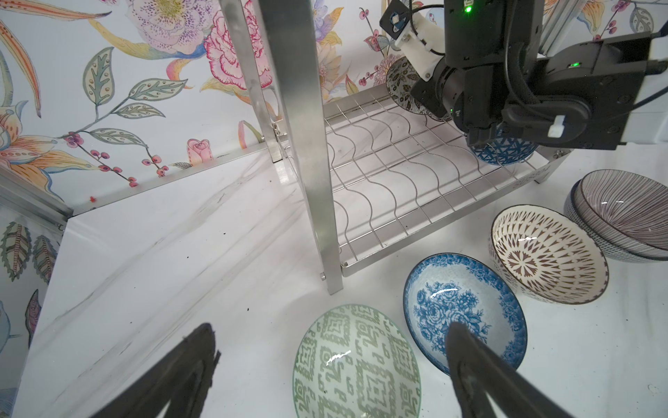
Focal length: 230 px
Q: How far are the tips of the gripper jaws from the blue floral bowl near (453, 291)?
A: 257 mm
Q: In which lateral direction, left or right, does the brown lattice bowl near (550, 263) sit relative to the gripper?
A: Right
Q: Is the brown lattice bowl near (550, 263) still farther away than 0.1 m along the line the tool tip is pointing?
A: Yes
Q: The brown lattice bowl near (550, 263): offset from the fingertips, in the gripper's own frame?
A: 283 mm right / 110 mm down / 169 mm forward
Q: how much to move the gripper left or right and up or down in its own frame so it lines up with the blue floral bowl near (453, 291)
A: 156 mm right / 136 mm down
